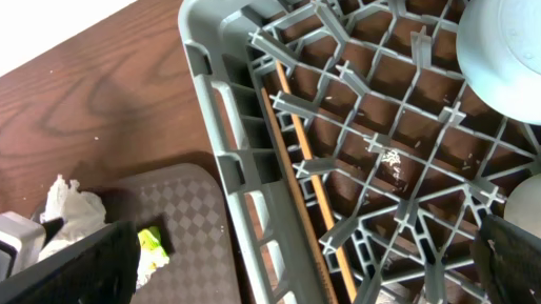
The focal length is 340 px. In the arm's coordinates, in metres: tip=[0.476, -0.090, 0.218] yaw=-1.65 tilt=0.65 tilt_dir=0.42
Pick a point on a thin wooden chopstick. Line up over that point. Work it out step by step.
Thin wooden chopstick: at (321, 197)
Going straight down, the gripper lands at: (386, 194)
Gap right in the image ≈ -0.055 m
Gap up in the image ≈ -0.004 m
Image right, in the arm's axes = (cos(yaw), sin(yaw)) = (cos(-1.65), sin(-1.65)) = (-0.079, -0.997)
Image up, in the arm's axes = (-sin(yaw), cos(yaw)) = (0.997, -0.079)
Move = gap right * image right + gap up * image up = -0.055 * (-0.079, -0.997) + (-0.004) * (0.997, -0.079) = (0.000, 0.055) m
New position = tip + move = (0.476, -0.090) + (0.000, 0.055) = (0.476, -0.035) m
Distance to move = sqrt(0.000^2 + 0.055^2) = 0.055 m
Lined up to begin with (within 0.02 m)? 0.055 >= 0.02, so no
